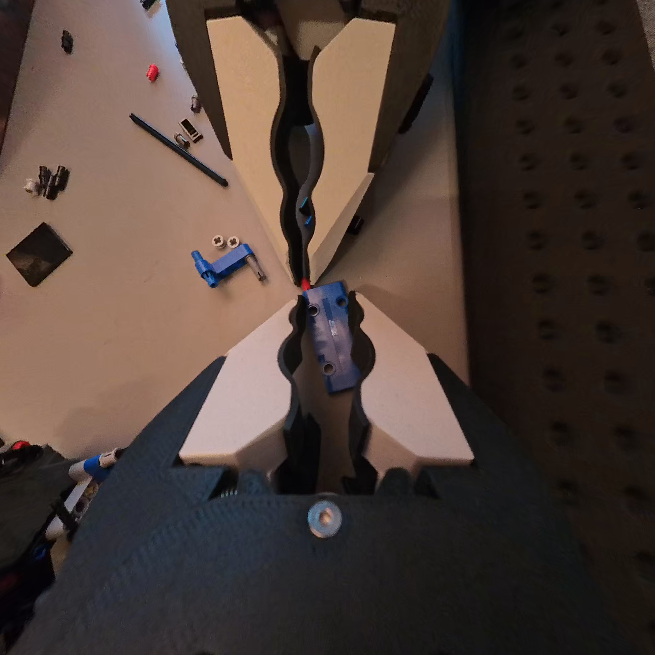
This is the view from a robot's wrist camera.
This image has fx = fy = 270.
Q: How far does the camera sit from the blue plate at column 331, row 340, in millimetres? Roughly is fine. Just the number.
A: 142
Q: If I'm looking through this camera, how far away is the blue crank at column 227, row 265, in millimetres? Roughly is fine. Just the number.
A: 156
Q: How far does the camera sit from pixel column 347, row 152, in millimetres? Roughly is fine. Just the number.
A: 104
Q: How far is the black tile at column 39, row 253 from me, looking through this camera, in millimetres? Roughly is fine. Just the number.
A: 177
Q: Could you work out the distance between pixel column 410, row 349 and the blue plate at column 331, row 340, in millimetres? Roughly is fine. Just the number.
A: 54
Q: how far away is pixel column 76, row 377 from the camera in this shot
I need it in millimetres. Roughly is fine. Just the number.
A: 159
